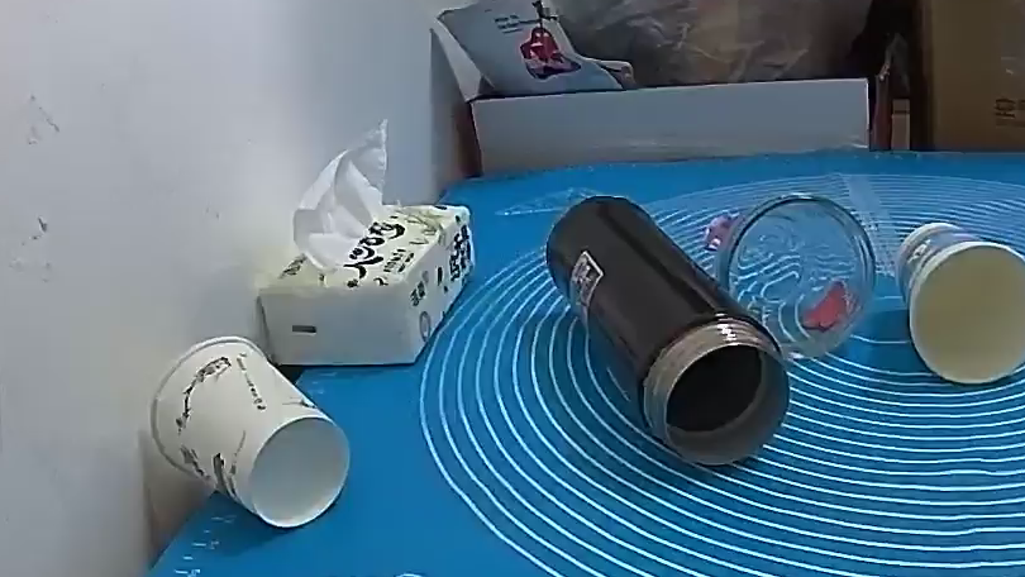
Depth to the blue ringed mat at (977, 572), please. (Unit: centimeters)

30.0 centimeters.

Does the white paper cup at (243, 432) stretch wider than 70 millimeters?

Nope.

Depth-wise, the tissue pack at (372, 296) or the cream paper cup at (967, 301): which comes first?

The cream paper cup.

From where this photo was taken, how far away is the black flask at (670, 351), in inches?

14.2 inches.

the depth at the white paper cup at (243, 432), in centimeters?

35.9 centimeters.

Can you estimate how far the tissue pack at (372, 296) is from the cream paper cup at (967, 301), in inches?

11.5 inches.

